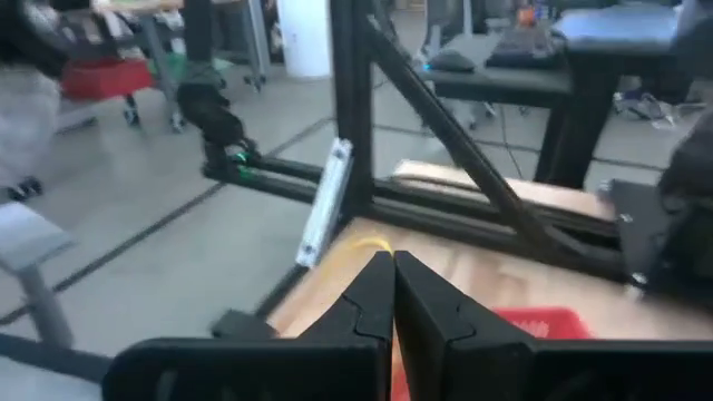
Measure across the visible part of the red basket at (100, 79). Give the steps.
Actual size ≈ 29.1 cm
Opposite edges: (105, 59), (109, 97)
Size in the image = √((109 − 105)² + (97 − 59)²) = 38 px
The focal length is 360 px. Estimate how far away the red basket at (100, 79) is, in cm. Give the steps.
Depth = focal length × actual size / size in the image = 360 × 29.1 / 38 = 275.7 cm
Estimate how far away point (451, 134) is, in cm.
36.3
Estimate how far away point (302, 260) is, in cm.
40.4
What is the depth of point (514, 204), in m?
0.374
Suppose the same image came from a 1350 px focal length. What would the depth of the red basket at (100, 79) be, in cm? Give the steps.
Depth = focal length × actual size / size in the image = 1350 × 29.1 / 38 = 1033.8 cm
